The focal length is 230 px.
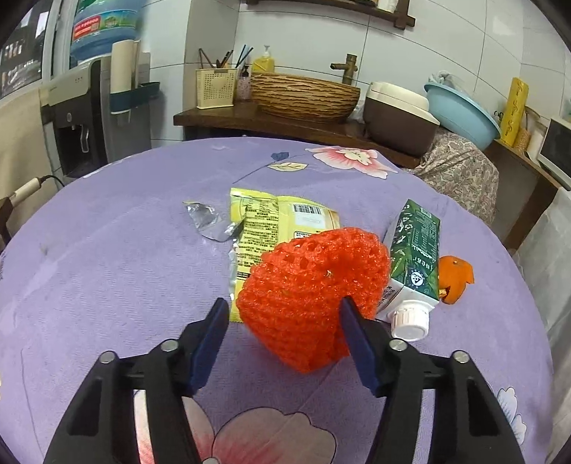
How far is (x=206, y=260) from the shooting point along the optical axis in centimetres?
17.0

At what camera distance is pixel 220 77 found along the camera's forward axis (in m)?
0.657

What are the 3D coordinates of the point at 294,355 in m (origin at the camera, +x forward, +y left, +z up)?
(0.106, -0.005, -0.064)

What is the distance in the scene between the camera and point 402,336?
0.132m

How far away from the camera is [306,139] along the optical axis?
614 mm

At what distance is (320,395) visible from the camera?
0.110 meters

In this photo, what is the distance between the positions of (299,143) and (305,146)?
0.059 feet

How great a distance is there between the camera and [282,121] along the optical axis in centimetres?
61.5

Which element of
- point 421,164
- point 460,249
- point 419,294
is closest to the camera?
point 419,294

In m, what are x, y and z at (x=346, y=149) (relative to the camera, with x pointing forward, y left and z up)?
(0.381, -0.108, 0.147)

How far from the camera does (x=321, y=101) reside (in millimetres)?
584

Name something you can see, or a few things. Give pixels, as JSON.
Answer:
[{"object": "red foam net", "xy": [310, 290]}]

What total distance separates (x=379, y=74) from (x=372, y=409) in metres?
1.133

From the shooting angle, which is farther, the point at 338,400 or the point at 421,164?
the point at 421,164

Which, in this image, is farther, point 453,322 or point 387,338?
point 453,322

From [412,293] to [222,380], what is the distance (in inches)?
5.05

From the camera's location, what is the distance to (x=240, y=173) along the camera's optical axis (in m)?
0.266

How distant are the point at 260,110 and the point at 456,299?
0.773m
